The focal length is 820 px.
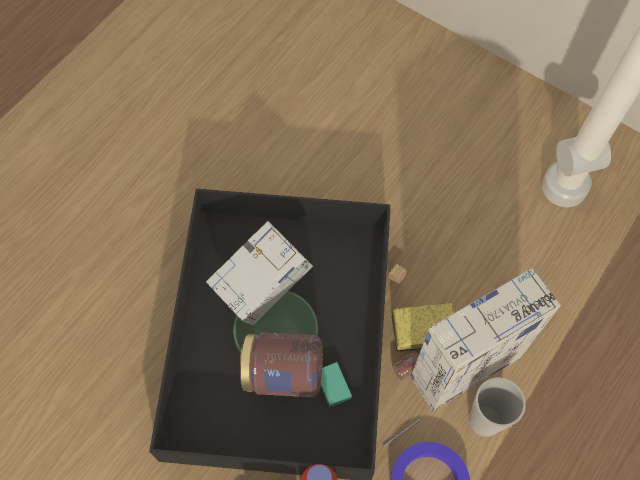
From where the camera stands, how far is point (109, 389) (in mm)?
1195

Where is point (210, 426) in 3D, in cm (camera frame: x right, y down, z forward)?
(-15.7, 26.7, 117.0)

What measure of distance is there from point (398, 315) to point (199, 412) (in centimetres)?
32.3

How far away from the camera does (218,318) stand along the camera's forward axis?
1.239 metres

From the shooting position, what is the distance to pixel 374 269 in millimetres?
1275

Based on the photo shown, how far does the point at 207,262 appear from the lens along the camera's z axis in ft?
4.195

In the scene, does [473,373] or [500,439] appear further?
[500,439]

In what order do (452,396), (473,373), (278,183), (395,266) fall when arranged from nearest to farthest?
1. (473,373)
2. (452,396)
3. (395,266)
4. (278,183)

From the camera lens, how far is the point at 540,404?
1975 mm

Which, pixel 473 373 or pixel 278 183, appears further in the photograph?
pixel 278 183

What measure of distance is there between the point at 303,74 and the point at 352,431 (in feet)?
2.069

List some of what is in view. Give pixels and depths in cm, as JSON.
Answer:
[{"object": "block", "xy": [334, 385], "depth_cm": 117.8}, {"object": "box", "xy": [482, 338], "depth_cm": 99.5}]

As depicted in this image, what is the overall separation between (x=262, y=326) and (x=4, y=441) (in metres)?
0.401

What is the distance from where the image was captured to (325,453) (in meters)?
1.154

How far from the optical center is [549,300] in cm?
101.6

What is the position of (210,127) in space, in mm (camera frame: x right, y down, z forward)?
(-186, -192, 1388)

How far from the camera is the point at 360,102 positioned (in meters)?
1.412

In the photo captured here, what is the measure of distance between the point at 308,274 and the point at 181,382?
253 mm
